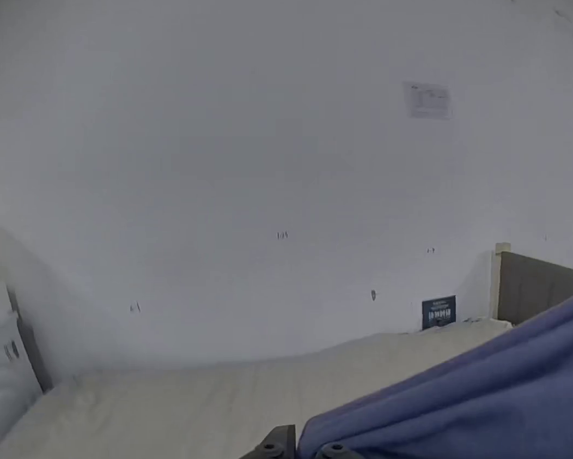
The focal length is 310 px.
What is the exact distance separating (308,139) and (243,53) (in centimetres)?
44.1

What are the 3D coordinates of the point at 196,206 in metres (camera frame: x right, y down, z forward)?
(-0.337, -0.094, 1.141)

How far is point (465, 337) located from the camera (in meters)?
1.006

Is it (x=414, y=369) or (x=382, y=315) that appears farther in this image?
(x=382, y=315)

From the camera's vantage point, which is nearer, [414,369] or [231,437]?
[231,437]

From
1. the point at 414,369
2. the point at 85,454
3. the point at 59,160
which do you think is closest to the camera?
the point at 85,454

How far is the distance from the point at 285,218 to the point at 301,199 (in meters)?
0.093

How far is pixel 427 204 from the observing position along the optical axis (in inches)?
46.78

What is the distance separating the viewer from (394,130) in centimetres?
116.5

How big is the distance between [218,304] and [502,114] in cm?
153.8

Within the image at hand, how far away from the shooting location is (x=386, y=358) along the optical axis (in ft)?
3.205

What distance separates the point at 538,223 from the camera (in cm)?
122.1

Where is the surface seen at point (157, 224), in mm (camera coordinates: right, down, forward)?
(-497, -32, 1136)

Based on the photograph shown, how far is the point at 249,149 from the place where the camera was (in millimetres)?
1140

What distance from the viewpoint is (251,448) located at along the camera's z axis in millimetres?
604

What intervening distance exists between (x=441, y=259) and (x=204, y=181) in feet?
3.308

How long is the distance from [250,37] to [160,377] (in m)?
1.372

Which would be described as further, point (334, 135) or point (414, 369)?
point (334, 135)

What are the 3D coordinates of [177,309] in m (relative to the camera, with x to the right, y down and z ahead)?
(-0.437, 0.304, 1.153)

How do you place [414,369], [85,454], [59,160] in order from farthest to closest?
1. [59,160]
2. [414,369]
3. [85,454]

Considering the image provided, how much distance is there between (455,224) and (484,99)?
2.040 ft

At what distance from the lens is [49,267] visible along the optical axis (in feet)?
3.650

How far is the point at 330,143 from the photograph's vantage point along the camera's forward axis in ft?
3.788
